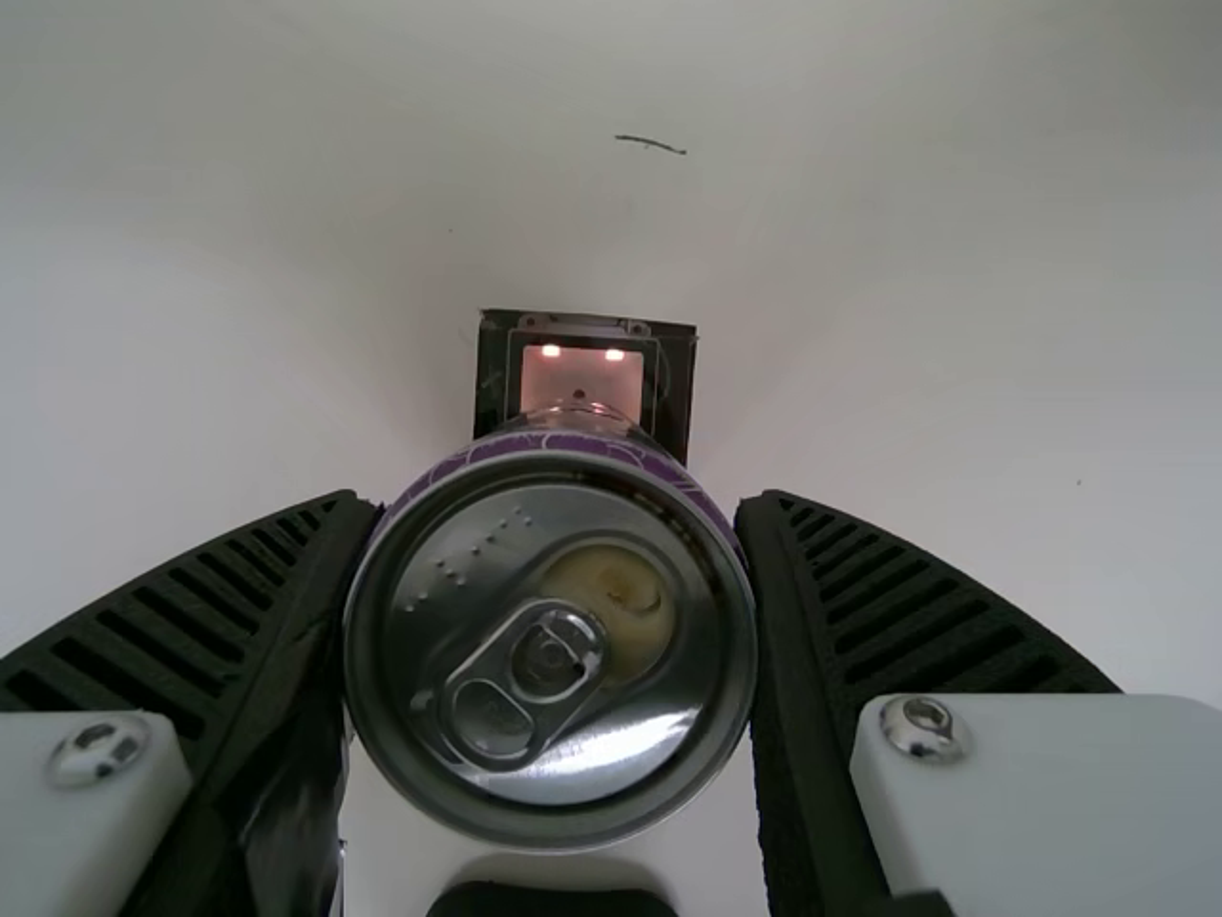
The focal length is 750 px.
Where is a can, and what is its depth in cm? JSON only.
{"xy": [548, 619], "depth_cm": 10.0}
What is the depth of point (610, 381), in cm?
24.4
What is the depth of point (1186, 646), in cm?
26.6
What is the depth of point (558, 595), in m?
0.102
